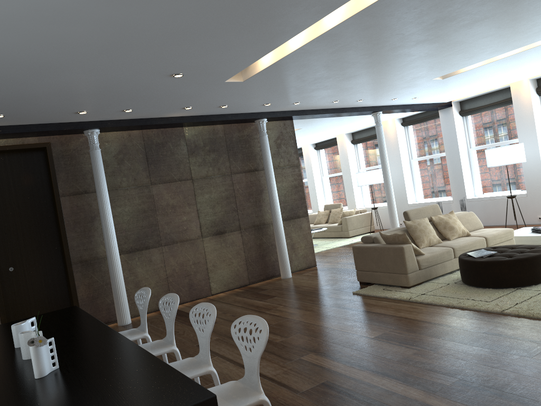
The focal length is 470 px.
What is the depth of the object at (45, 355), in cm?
271.2
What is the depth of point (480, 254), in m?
5.898
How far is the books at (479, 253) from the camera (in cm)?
591.5
